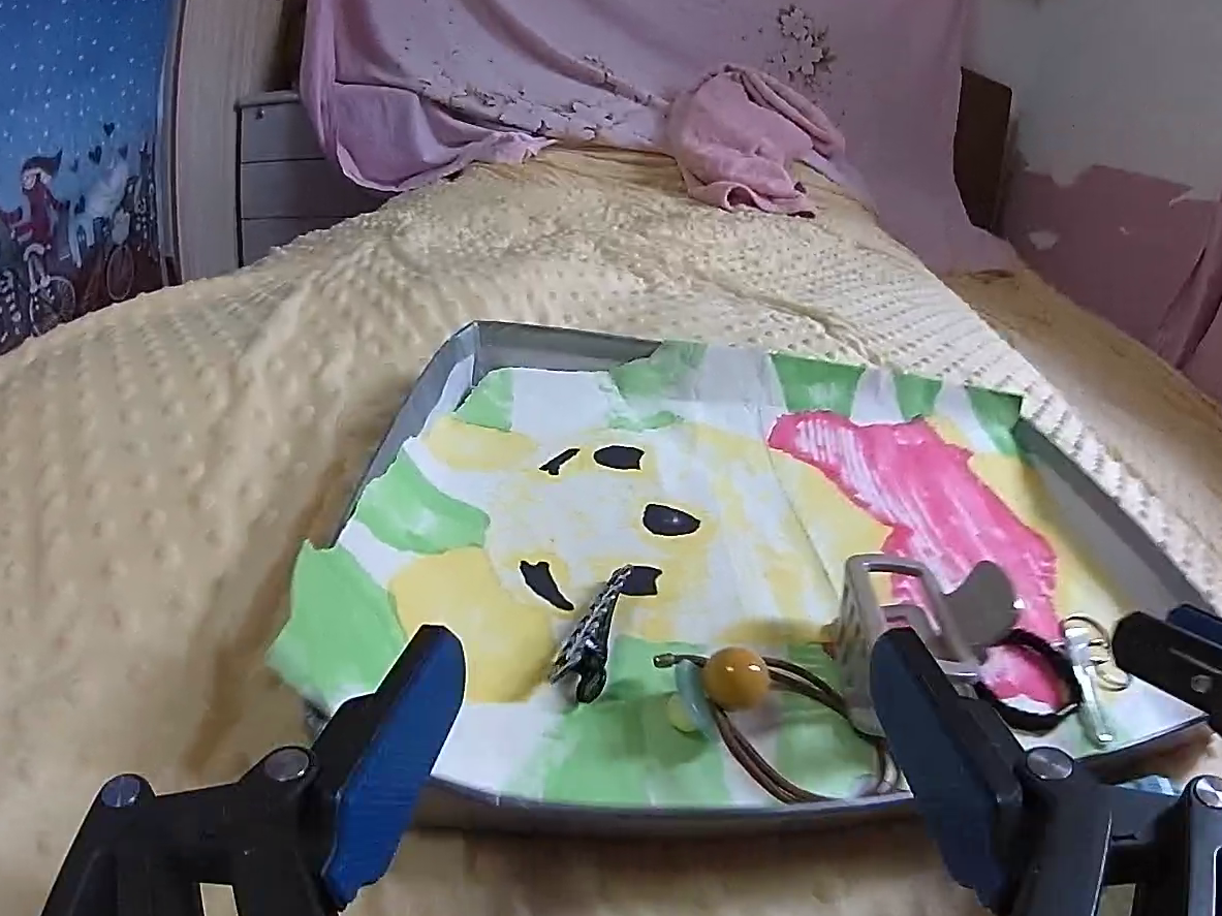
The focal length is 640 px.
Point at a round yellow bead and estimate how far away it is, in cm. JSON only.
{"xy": [731, 678], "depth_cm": 15.9}
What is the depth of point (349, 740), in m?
0.075
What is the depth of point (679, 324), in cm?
44.6
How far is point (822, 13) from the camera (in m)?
1.280
